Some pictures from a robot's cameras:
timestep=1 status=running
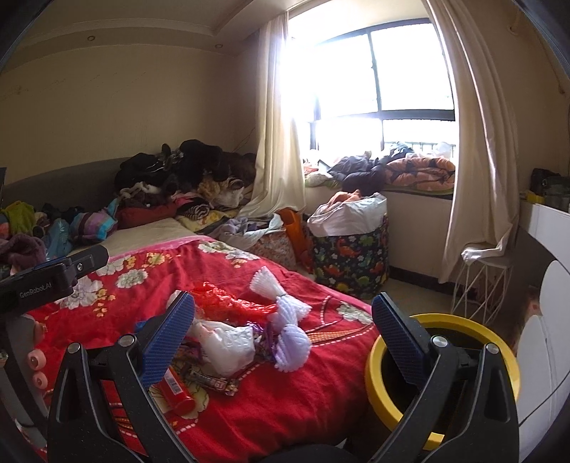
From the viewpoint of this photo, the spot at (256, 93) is 1.85 metres away.
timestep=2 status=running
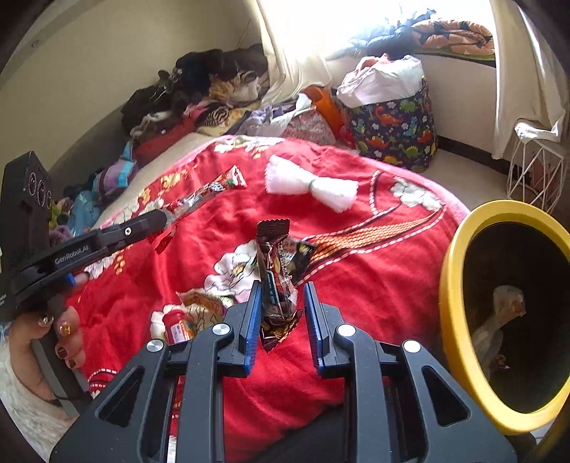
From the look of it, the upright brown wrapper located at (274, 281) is 0.12 metres from the camera.
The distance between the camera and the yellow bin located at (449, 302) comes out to 0.13 metres.
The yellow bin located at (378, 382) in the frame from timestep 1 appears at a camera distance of 0.20 metres.
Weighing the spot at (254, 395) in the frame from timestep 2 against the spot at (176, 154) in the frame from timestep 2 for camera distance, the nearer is the spot at (254, 395) in the frame from timestep 2.
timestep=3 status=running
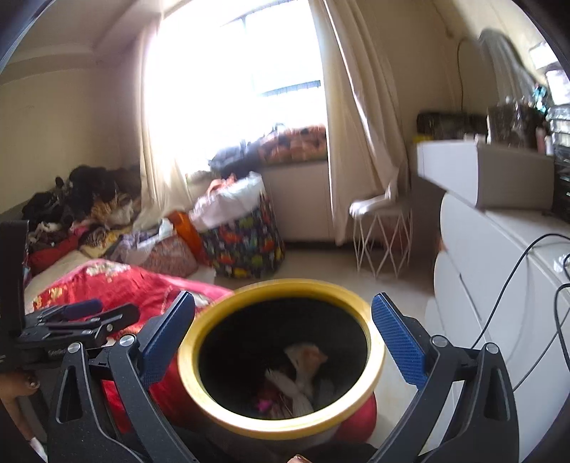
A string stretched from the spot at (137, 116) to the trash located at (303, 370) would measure 2.19 metres.
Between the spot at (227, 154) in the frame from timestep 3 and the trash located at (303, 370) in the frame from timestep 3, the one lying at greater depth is the spot at (227, 154) in the frame from timestep 3.
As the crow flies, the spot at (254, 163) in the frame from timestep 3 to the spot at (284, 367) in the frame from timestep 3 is 1.37 metres.
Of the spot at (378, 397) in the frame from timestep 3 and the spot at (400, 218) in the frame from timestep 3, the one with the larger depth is the spot at (400, 218) in the frame from timestep 3.
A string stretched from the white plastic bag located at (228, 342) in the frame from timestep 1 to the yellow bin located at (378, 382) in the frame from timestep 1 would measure 0.19 metres.
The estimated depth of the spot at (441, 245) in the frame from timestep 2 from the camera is 0.20 metres.
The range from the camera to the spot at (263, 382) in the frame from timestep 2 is 0.15 metres.
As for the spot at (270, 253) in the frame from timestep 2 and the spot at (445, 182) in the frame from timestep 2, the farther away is the spot at (445, 182) in the frame from timestep 2.
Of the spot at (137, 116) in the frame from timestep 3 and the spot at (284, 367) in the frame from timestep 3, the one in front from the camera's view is the spot at (284, 367) in the frame from timestep 3.
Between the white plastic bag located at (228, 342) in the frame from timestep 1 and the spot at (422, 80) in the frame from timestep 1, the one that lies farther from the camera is the spot at (422, 80) in the frame from timestep 1.
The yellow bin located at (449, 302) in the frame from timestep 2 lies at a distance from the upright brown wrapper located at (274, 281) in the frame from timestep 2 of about 0.14 metres.
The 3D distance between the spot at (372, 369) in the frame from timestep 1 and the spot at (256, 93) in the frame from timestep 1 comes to 2.29 metres.
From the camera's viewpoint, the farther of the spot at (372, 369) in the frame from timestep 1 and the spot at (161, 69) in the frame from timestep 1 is the spot at (161, 69) in the frame from timestep 1.
